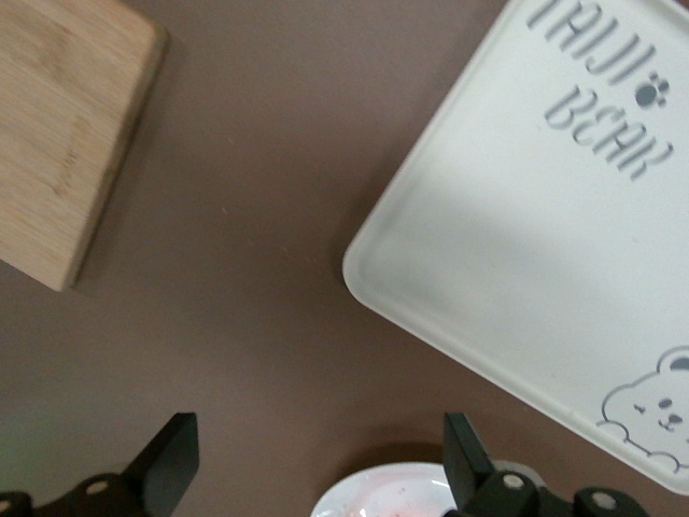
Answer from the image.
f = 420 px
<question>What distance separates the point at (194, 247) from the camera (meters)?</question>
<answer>0.344 m</answer>
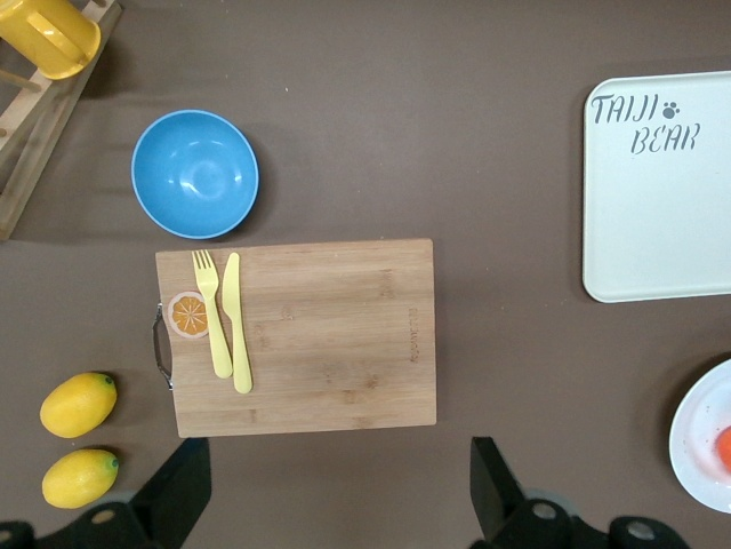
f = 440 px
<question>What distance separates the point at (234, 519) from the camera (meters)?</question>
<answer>0.589 m</answer>
